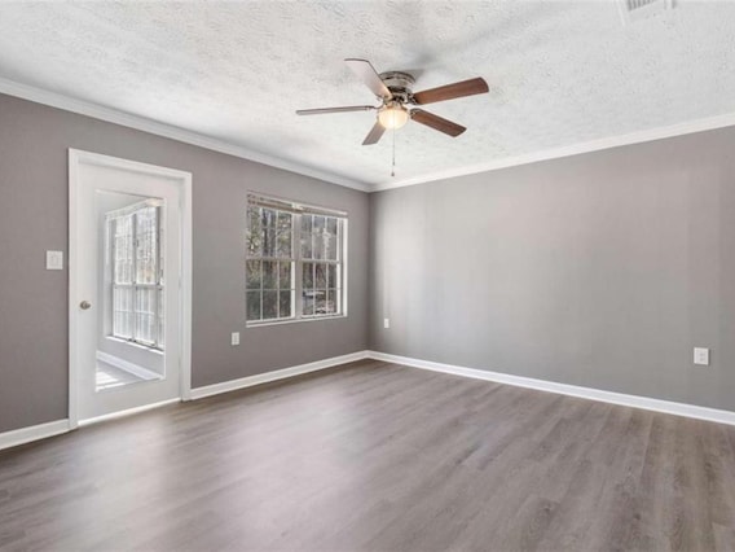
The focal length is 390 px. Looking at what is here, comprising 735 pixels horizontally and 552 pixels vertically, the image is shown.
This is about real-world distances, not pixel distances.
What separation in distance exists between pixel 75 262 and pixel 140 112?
4.17 feet

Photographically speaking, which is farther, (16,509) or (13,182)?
(13,182)

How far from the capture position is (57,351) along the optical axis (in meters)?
2.95

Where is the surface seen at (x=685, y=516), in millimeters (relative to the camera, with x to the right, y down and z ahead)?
(1569, 1184, 1835)

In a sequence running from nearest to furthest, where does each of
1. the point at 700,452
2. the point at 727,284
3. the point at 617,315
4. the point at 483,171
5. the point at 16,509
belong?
the point at 16,509, the point at 700,452, the point at 727,284, the point at 617,315, the point at 483,171

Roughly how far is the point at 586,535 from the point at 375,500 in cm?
100

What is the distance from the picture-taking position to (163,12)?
195 centimetres

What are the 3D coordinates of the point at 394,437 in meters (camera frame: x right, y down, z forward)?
(0.20, 1.17, 2.80)

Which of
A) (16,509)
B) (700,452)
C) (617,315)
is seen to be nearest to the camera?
(16,509)

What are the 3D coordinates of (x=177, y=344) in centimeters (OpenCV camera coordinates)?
(-175, 63, 366)

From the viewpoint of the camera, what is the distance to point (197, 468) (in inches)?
93.4

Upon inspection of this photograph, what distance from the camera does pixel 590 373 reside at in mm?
3649

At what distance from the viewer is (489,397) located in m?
3.72

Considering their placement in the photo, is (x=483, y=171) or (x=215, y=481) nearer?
(x=215, y=481)

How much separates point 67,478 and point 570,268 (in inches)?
165

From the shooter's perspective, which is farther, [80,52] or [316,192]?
[316,192]

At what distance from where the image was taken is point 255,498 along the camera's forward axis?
2.05 metres

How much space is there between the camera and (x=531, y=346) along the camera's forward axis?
402cm

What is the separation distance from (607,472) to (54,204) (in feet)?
13.6

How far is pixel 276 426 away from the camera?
3004 mm

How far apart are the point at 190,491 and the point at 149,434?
996mm

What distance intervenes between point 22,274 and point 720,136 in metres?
5.39

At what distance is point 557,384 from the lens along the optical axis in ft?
12.6
